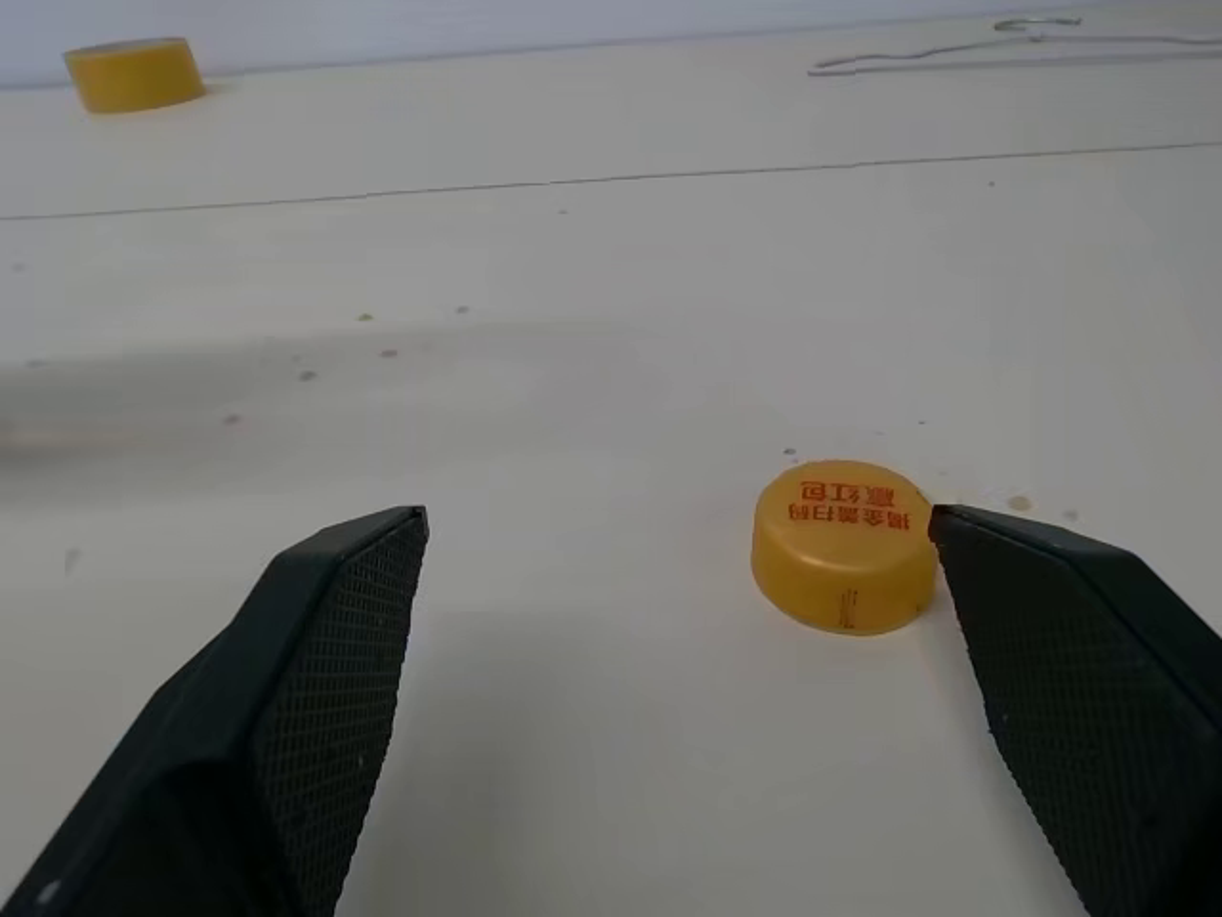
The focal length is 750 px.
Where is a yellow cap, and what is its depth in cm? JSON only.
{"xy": [844, 543], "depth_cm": 12.3}
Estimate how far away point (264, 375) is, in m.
0.198
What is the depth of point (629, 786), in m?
0.101
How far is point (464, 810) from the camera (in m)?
0.093
